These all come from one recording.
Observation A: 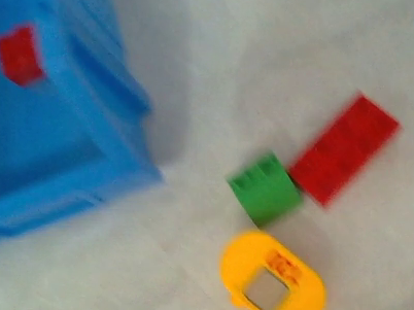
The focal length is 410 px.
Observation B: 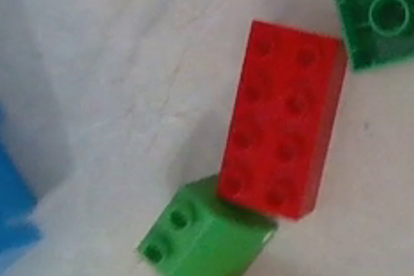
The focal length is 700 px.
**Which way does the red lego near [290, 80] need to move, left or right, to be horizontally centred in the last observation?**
left

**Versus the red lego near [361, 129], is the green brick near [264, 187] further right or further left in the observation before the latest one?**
left

